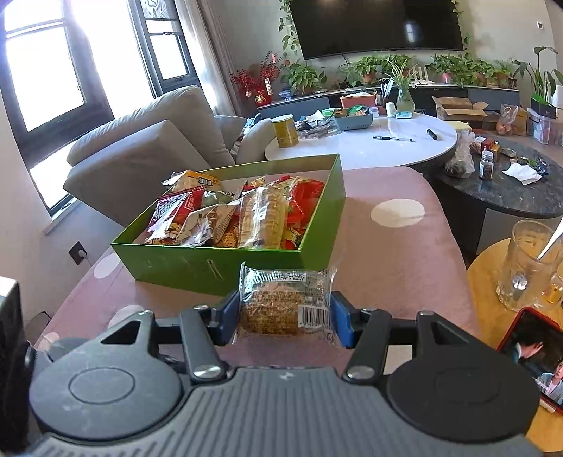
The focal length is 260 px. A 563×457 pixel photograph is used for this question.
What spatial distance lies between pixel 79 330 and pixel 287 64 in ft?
7.866

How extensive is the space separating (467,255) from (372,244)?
61.1cm

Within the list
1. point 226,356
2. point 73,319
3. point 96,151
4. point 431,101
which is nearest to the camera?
point 226,356

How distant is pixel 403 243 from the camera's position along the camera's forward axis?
255mm

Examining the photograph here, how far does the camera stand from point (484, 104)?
1.477 m

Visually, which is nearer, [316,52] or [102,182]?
[102,182]

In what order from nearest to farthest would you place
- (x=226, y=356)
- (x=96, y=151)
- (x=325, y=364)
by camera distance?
(x=325, y=364)
(x=226, y=356)
(x=96, y=151)

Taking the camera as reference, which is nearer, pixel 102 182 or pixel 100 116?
pixel 102 182

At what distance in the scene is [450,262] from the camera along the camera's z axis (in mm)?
215

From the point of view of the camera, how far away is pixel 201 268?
0.795 feet

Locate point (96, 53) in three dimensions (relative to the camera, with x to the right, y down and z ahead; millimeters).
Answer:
(-1169, -1122, 1006)

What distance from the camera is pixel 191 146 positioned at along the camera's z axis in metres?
0.609

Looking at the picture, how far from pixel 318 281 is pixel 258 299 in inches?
1.24

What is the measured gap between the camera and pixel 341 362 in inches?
6.87

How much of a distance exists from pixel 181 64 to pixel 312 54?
1.176 meters

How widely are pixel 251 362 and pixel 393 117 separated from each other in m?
1.112

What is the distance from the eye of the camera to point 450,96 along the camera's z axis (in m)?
1.684

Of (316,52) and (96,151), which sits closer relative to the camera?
(96,151)

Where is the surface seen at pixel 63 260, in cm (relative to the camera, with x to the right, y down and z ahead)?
(-97.3, 11.7, 84.5)

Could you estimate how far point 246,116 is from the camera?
2280mm

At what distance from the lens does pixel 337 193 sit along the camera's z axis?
1.011ft

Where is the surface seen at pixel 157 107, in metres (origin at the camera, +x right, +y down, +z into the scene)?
(-0.328, -0.329, 0.563)

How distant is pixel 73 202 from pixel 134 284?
0.975 m
